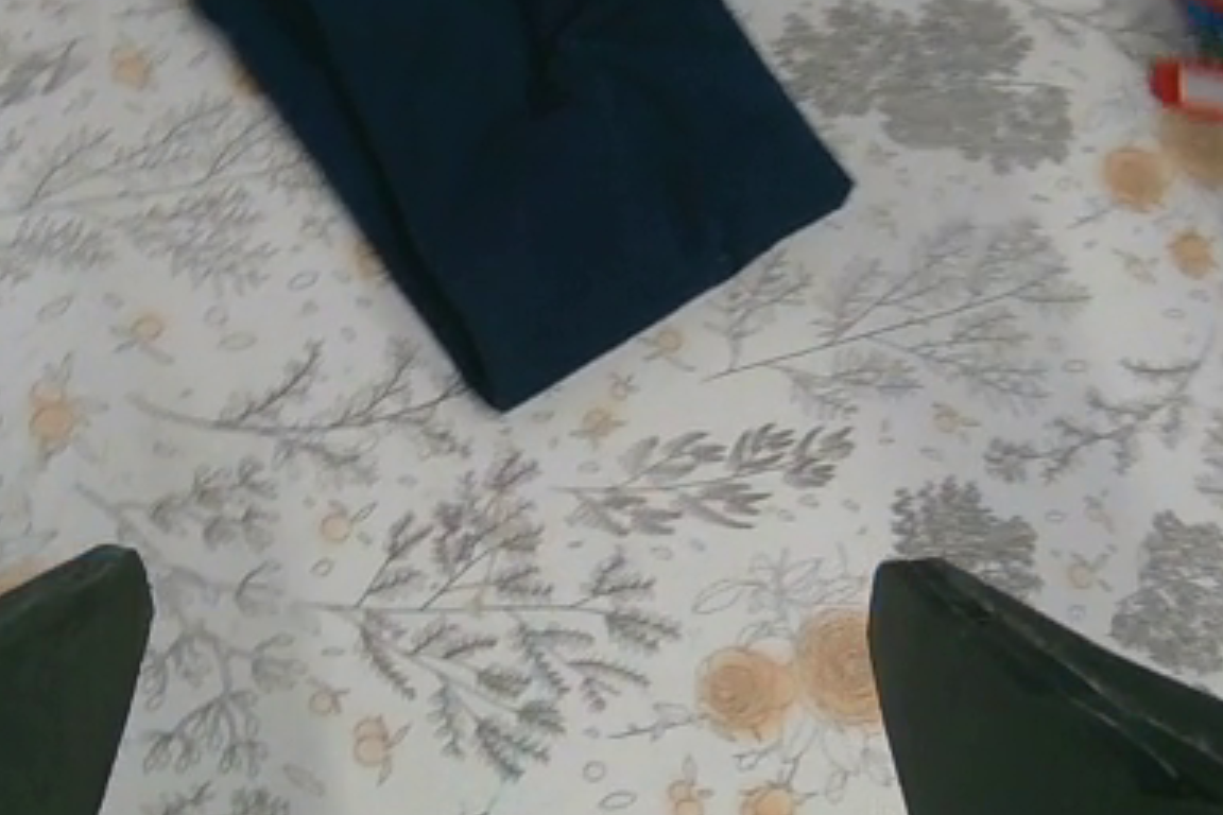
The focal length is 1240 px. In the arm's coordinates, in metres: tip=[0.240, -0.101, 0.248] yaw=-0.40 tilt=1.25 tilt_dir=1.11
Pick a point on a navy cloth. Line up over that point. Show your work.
Navy cloth: at (472, 7)
Where the gripper would land: (349, 772)
Error right in the image ≈ 0.025 m
Error up in the image ≈ 0.251 m
Image right, in the arm's axes = (cos(yaw), sin(yaw)) = (cos(-0.40), sin(-0.40)) = (0.921, -0.389)
Image up, in the arm's axes = (-sin(yaw), cos(yaw)) = (0.389, 0.921)
Move = error right × image right + error up × image up = 0.025 × (0.921, -0.389) + 0.251 × (0.389, 0.921) = (0.121, 0.221) m
New position = tip + move = (0.240, -0.101) + (0.121, 0.221) = (0.361, 0.120) m
Length of the move = √(0.121² + 0.221²) = 0.252 m
Lined up to begin with (within 0.02 m)? 0.252 ≥ 0.02, so no
